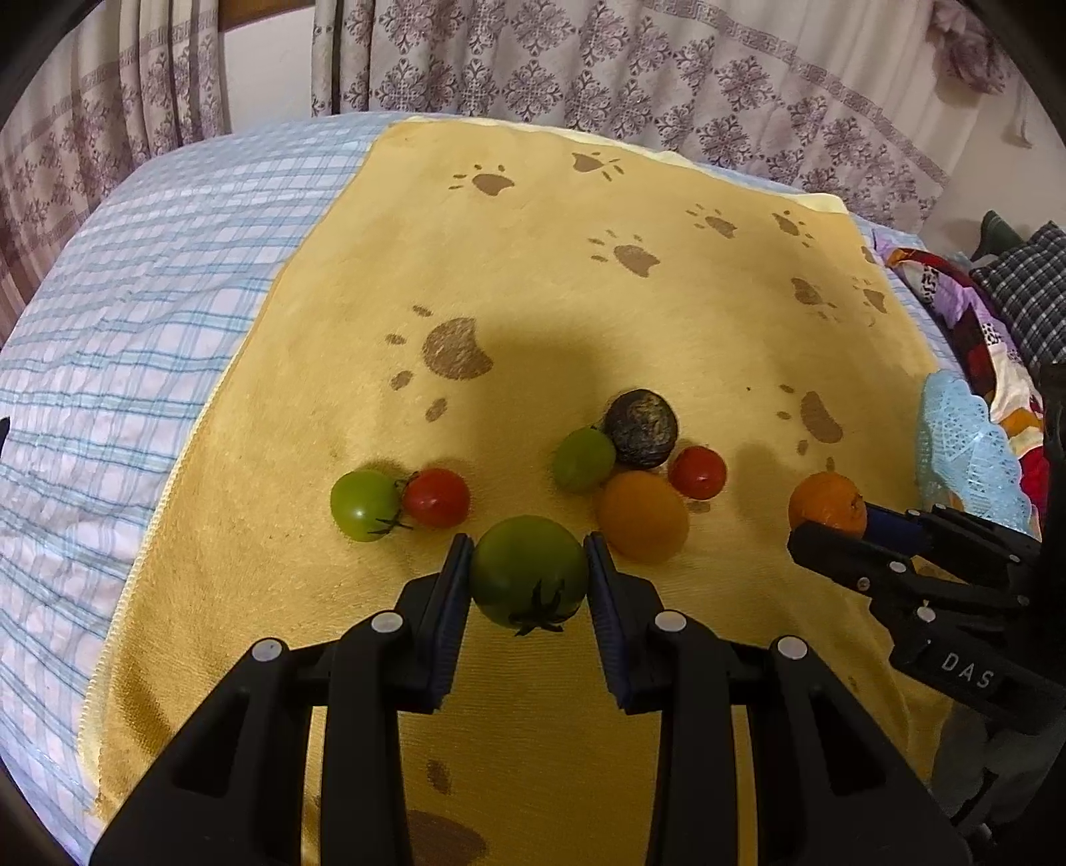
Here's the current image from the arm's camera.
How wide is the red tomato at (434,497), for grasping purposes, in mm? 28 mm
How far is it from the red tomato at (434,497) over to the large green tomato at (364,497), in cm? 2.8 cm
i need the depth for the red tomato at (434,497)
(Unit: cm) 15.8 cm
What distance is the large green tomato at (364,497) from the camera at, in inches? 5.9 in
